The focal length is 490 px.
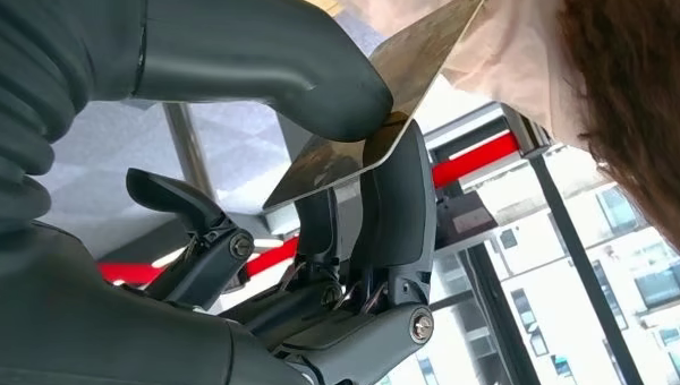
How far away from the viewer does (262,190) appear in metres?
3.447

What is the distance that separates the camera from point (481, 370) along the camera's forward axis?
3.217 m

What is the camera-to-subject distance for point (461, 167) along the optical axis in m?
1.107

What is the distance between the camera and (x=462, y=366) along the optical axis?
3279 mm

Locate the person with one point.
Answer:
(628, 71)

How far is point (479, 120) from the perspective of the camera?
3.639 metres

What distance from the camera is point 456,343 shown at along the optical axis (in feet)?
10.928

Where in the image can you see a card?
(415, 63)

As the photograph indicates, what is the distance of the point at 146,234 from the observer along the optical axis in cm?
332.2

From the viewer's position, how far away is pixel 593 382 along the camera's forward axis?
9.195 ft
